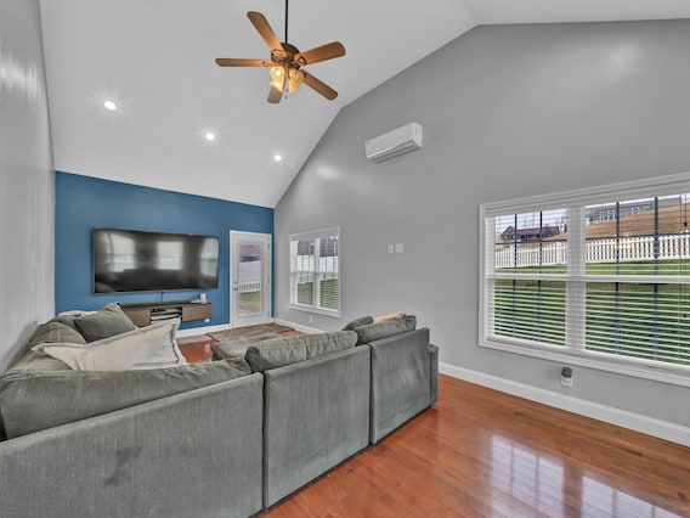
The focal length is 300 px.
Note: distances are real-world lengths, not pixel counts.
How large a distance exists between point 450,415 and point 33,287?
3.67m

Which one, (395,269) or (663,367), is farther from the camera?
(395,269)

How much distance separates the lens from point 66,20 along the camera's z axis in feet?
9.76

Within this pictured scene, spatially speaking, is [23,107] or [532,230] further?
[532,230]

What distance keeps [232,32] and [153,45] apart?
869 mm

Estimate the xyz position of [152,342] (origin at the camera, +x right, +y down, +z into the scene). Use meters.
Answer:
(-1.06, 0.46, 1.69)

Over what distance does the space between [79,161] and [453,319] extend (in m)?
5.43

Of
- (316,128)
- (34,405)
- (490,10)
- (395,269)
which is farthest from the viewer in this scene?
(316,128)

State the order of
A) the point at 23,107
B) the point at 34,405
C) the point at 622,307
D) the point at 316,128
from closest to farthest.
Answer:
the point at 34,405 → the point at 23,107 → the point at 622,307 → the point at 316,128

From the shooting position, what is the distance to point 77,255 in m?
4.45

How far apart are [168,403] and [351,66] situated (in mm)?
4202

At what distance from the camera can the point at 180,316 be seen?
200 inches

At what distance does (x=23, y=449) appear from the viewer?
968 mm

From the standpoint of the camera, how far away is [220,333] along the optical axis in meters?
5.52

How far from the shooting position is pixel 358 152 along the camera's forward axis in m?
4.55

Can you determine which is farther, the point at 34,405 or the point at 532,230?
the point at 532,230

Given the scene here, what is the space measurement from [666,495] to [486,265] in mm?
1987

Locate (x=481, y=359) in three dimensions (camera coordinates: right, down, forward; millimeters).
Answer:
(1481, 1080, 3133)

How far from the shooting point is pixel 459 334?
3.31m

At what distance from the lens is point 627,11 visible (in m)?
2.13

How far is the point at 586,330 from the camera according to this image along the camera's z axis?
2501 millimetres

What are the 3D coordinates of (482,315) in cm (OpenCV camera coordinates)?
(148, 60, 311)

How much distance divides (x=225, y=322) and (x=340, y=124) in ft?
13.8
